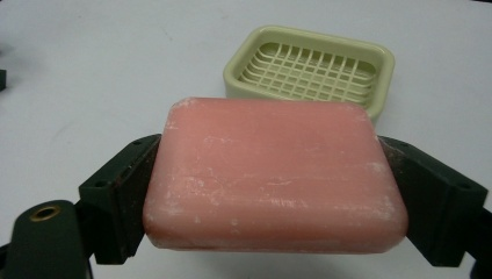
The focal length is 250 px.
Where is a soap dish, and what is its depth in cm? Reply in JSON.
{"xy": [291, 64], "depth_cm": 22.8}
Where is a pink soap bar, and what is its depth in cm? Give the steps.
Pixel: (272, 181)
Edge pixels: (153, 172), (392, 178)
Size in the image = sqrt((392 - 153)**2 + (178 - 172)**2) = 239 px
Physical size ~ 7.2 cm
Depth = focal length * physical size / size in the image = 250 * 7.2 / 239 = 7.5 cm
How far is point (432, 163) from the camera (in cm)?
7.3
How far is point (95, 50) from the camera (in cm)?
29.6
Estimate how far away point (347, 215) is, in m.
0.067
